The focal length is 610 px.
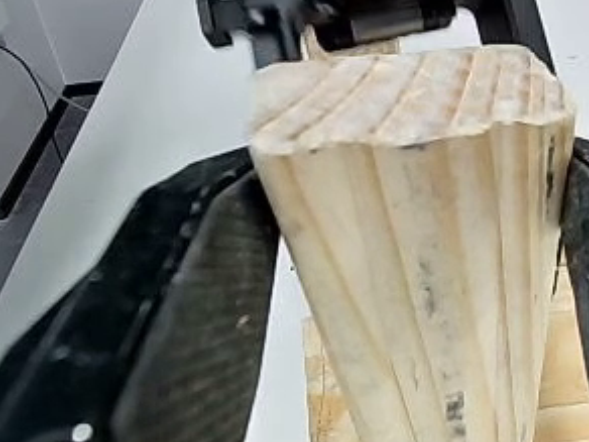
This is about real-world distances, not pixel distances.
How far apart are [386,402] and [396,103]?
6.0 cm

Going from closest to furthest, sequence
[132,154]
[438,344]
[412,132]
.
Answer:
[412,132]
[438,344]
[132,154]

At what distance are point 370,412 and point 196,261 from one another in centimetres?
6.6

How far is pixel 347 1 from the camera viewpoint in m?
0.155

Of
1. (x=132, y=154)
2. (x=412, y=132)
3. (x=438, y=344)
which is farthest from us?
(x=132, y=154)

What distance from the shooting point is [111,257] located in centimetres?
7.1

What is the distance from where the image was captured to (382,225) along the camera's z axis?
8.9cm

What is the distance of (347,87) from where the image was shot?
0.097m

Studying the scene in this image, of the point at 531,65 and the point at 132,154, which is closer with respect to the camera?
the point at 531,65

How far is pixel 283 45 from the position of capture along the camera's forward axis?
0.170 metres

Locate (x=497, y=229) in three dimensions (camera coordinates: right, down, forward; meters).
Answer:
(0.031, 0.001, 0.090)

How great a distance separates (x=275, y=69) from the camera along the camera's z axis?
0.110 meters

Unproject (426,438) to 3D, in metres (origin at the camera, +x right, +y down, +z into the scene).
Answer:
(0.027, 0.044, 0.129)

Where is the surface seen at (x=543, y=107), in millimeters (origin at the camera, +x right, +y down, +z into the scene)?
(35, -16, 82)

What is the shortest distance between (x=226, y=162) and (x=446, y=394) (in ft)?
0.204

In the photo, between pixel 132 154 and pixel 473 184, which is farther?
pixel 132 154

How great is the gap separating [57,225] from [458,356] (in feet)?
1.267

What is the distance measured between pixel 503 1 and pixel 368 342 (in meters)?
0.103

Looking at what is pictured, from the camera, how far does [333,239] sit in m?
0.092

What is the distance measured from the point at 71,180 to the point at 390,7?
383 mm

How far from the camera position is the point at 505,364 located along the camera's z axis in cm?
11.2

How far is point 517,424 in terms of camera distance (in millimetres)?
128
